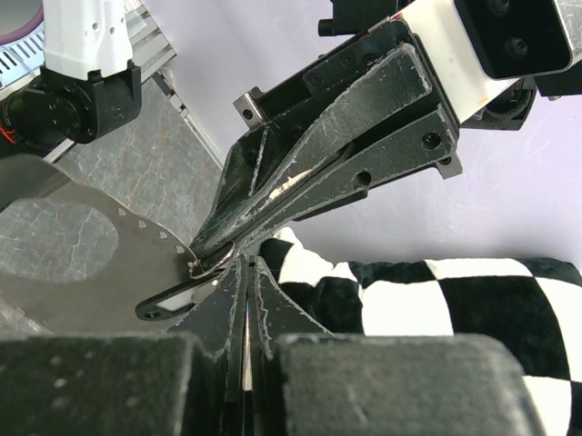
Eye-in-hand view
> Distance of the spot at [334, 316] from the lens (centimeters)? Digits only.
59.2
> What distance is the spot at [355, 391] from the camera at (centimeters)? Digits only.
3.1
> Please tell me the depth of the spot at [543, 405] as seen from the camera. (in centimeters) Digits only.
56.4
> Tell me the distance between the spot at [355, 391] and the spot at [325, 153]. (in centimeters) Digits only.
14.6
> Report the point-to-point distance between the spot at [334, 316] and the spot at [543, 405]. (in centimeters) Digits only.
29.8
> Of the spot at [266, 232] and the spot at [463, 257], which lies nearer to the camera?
spot at [266, 232]
